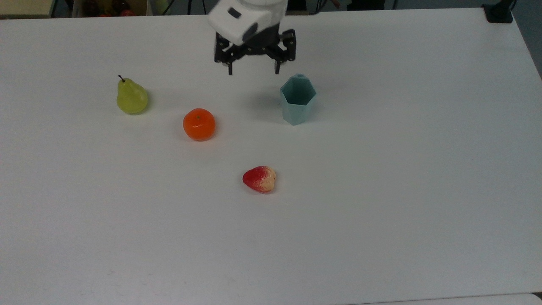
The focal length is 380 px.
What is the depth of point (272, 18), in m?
0.574
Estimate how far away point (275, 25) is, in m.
0.606
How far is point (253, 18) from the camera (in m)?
0.548
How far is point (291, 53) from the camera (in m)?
0.699
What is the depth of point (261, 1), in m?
0.543
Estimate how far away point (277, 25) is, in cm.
61.6
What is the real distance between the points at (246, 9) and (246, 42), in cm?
8.5
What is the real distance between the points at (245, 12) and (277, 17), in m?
0.058
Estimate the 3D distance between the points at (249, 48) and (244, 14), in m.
0.116
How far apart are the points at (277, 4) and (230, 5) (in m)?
0.068
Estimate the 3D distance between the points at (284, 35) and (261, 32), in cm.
7.8
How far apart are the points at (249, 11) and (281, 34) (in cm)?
13.4
